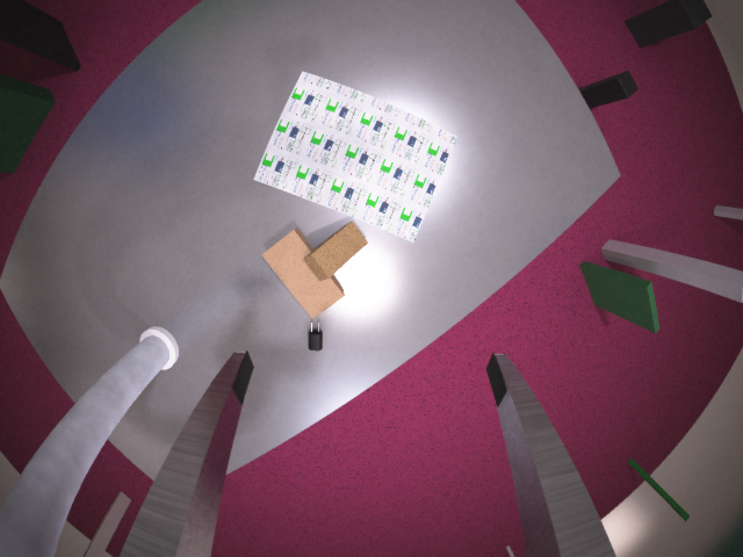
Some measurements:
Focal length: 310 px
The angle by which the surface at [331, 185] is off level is 0°.
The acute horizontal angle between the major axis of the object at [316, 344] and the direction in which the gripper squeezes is 87°.
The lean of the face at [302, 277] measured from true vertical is 90°.
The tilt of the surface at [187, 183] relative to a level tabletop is 0°.
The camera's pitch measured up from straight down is 15°.
